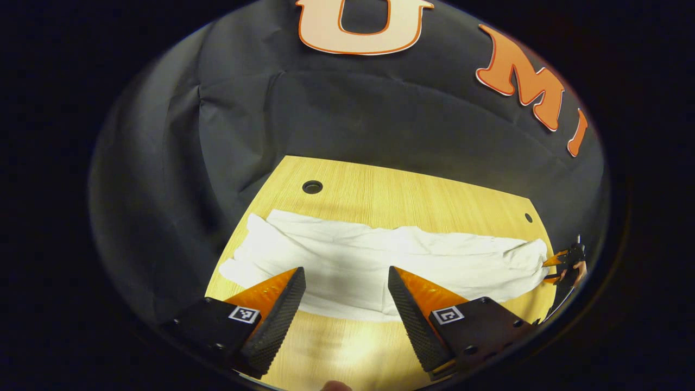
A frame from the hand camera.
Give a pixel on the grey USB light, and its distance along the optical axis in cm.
There isn't a grey USB light in this view.
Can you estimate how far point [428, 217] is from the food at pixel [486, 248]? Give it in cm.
No food in view, so I can't say.
What's the camera's distance to point [322, 272]? Give it in cm.
Maybe 29.5 centimetres.
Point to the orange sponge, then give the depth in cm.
This photo doesn't show any orange sponge.
